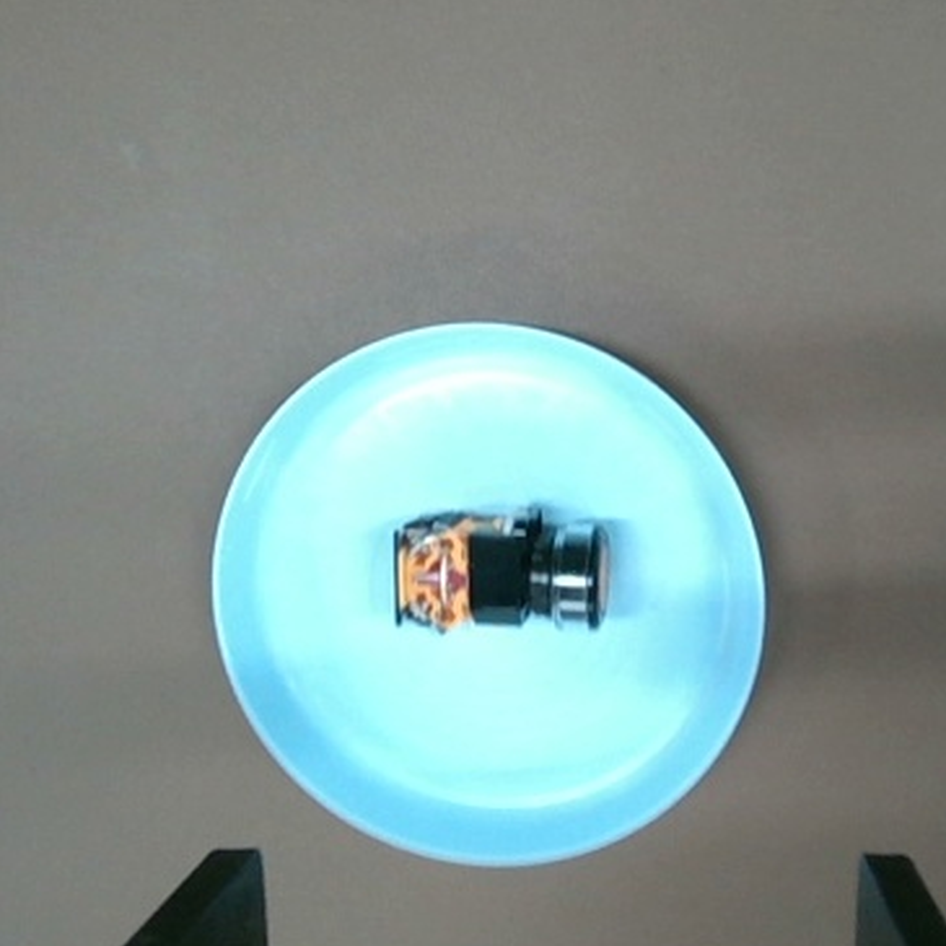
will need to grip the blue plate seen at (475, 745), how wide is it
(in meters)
0.184 m
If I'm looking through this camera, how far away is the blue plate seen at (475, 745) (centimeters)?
35.7 cm
